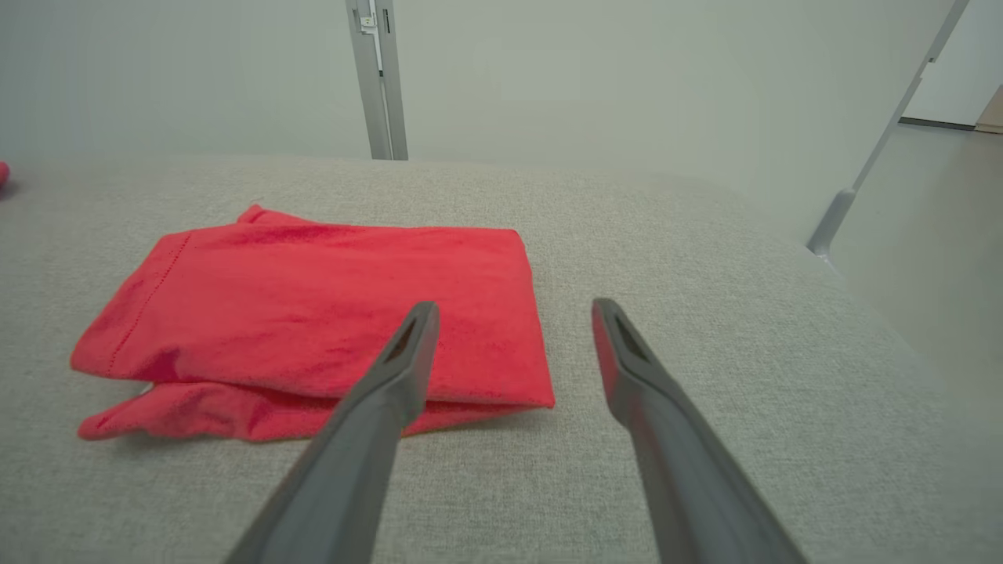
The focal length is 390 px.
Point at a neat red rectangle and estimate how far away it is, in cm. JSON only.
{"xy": [313, 312], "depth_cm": 19.9}
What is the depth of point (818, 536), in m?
0.163
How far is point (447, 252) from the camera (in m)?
0.245
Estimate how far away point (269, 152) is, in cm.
77.8
